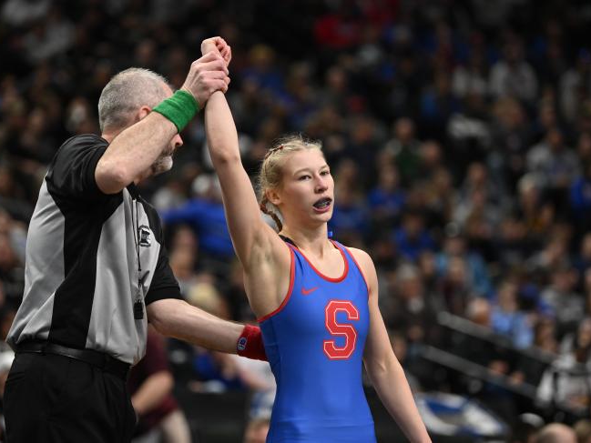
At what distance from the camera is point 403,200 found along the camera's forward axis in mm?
28101

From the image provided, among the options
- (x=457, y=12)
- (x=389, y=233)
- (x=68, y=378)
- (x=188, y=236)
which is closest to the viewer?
(x=68, y=378)

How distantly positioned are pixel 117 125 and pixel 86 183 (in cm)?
78

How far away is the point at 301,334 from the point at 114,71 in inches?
802

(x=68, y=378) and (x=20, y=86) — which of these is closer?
(x=68, y=378)

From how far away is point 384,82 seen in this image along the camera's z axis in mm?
32805

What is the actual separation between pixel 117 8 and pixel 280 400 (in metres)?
24.7

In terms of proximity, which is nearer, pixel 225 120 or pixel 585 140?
pixel 225 120

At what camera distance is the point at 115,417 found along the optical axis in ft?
26.0

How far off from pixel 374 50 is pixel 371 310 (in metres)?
25.7

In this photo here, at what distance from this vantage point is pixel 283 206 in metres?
8.39

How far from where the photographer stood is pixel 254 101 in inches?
1116

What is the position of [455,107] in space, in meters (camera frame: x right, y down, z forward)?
(2.44, -1.73, 32.86)

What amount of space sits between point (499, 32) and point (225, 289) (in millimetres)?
15805

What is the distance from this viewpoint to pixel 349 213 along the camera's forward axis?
86.5ft

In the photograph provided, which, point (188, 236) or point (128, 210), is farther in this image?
point (188, 236)

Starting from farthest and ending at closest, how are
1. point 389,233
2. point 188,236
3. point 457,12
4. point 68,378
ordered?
point 457,12 > point 389,233 > point 188,236 > point 68,378

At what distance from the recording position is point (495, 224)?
29.2 m

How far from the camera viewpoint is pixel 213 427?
57.9ft

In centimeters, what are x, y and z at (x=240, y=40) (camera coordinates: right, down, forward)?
(-81, -268, 3197)

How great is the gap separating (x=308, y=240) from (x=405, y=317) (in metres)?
15.1

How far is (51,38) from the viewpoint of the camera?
1170 inches

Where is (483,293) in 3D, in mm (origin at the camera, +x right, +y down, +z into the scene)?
(2321, 890, 26689)
